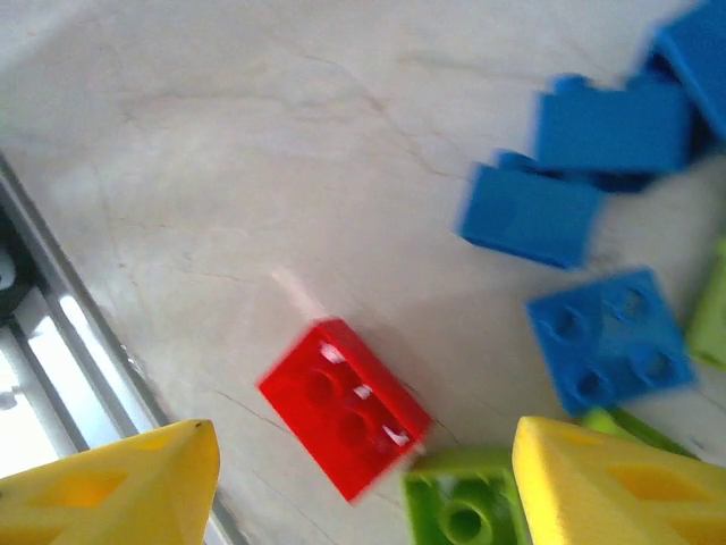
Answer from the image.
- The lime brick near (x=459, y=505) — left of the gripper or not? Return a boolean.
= False
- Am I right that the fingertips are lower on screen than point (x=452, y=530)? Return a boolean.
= False
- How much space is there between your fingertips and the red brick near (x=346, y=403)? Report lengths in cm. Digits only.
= 4
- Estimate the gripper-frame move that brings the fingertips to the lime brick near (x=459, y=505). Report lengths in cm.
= 3 right, 4 down, 1 forward
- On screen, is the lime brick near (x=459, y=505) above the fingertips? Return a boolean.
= False
